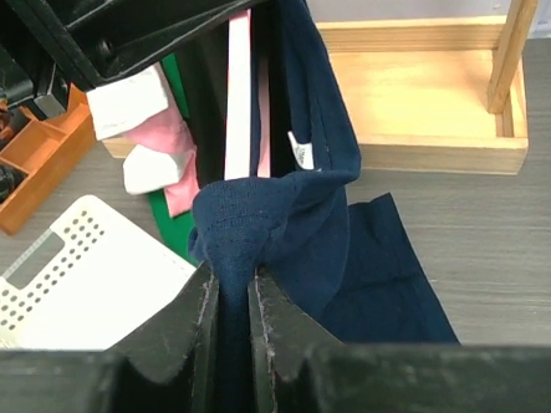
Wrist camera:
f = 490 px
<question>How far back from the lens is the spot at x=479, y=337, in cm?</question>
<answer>Roughly 51.9 cm</answer>
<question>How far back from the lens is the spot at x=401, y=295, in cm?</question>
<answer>Roughly 55.2 cm</answer>
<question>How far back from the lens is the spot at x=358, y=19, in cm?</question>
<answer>Roughly 78.1 cm</answer>
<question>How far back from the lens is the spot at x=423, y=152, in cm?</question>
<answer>Roughly 61.1 cm</answer>
